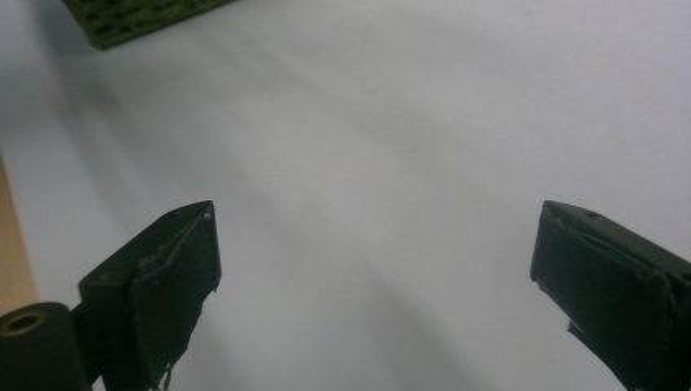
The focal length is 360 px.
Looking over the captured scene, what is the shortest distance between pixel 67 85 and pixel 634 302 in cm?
33.4

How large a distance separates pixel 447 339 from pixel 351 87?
16.9cm

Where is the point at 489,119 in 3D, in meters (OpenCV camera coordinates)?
(0.091, -0.047, 0.221)

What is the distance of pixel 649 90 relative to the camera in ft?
0.751

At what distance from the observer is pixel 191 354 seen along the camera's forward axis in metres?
0.154

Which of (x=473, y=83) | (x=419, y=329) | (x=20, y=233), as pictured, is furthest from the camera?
(x=473, y=83)

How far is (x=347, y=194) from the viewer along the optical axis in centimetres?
19.5

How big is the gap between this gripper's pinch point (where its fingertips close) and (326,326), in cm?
7.0

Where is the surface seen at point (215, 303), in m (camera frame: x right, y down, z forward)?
(-0.061, 0.051, 0.166)

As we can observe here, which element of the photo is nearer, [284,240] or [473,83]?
[284,240]

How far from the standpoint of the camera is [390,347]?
151 millimetres

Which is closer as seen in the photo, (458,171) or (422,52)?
(458,171)

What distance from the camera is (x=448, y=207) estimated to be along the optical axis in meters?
0.187

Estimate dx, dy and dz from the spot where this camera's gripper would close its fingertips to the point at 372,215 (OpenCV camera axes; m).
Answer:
(0.006, 0.004, 0.074)

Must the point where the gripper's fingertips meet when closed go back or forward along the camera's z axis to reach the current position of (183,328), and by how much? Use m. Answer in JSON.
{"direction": "back", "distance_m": 0.040}

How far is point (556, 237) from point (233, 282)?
5.52 inches

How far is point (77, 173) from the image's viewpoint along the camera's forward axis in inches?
8.36

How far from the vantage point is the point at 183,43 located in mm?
279

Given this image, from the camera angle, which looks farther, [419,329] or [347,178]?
[347,178]

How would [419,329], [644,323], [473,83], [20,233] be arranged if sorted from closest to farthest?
[644,323] < [419,329] < [20,233] < [473,83]

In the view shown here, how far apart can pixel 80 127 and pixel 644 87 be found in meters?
0.372

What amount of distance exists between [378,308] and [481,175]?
0.314 feet

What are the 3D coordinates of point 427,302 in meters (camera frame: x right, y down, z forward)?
(0.037, 0.049, 0.160)

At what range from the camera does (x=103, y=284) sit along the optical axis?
0.186 ft

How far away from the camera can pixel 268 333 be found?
0.516 ft

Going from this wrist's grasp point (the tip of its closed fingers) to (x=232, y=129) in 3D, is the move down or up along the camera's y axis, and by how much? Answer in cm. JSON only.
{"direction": "up", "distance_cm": 4.8}

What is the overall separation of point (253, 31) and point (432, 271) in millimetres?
234
